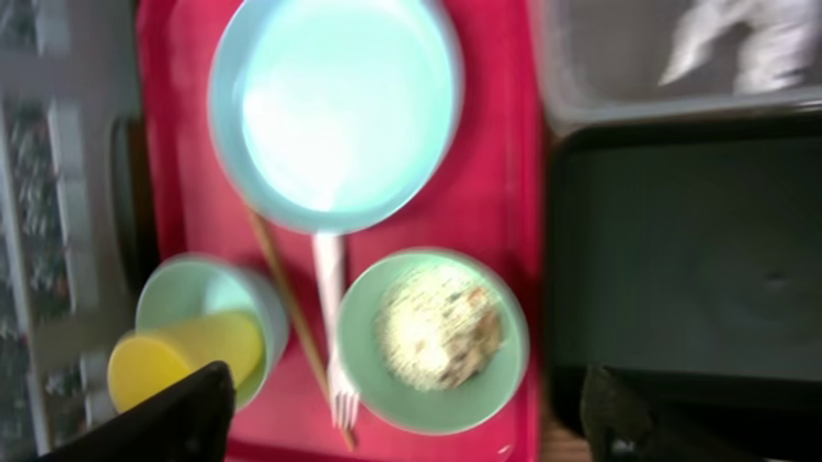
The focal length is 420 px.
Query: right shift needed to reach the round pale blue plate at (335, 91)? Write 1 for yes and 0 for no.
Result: 0
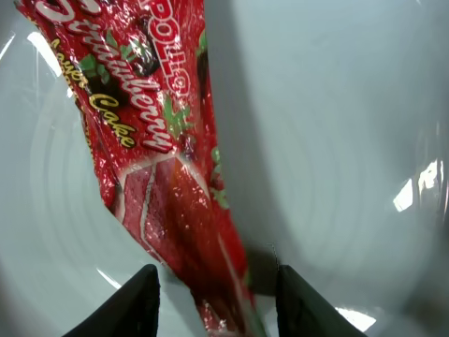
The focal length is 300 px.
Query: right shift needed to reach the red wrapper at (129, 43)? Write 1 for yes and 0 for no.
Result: 0
